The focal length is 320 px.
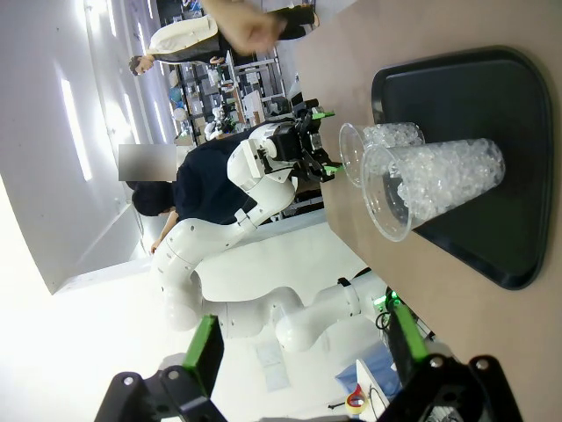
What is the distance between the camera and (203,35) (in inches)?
88.94

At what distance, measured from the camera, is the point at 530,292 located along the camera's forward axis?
27.4cm

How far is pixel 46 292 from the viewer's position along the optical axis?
1.868 meters

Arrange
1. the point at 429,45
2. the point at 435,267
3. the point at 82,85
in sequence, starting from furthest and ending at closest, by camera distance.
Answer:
the point at 82,85 > the point at 435,267 > the point at 429,45

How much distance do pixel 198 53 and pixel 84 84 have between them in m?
1.800

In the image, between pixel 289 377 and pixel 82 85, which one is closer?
pixel 289 377

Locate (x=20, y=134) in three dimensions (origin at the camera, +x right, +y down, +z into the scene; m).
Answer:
(-2.139, -0.705, 1.884)

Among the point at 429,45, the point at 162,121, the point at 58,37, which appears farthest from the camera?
the point at 162,121

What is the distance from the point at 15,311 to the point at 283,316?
8.047 feet

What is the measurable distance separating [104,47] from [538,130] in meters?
5.171

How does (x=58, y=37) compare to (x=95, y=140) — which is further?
(x=95, y=140)

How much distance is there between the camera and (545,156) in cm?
21.6

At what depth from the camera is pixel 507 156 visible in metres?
0.269

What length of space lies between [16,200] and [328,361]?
109.04 inches

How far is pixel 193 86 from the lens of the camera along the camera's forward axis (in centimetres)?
519.0

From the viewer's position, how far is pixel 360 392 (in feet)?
3.947

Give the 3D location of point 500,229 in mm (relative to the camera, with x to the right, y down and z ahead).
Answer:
(258, 11, 308)

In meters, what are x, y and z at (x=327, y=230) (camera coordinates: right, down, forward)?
(0.284, 0.060, 1.892)

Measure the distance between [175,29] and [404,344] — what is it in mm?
2820

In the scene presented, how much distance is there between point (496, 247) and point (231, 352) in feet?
7.103

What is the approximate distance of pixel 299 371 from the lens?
2.336m

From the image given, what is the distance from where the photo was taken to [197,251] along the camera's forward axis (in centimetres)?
76.0

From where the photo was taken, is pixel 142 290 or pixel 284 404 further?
pixel 284 404
